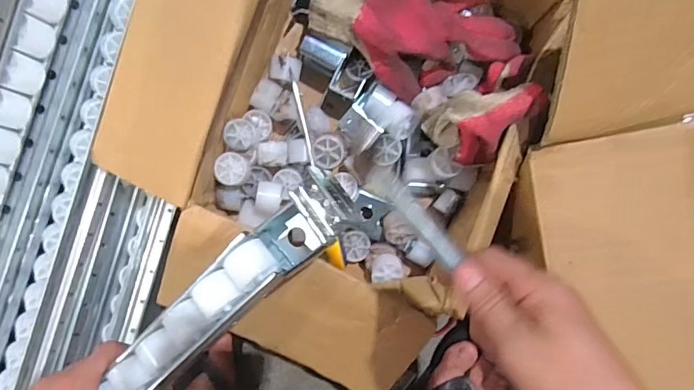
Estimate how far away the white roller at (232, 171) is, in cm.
45.2
